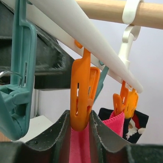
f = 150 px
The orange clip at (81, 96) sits 35 mm from the gripper's fingertips.
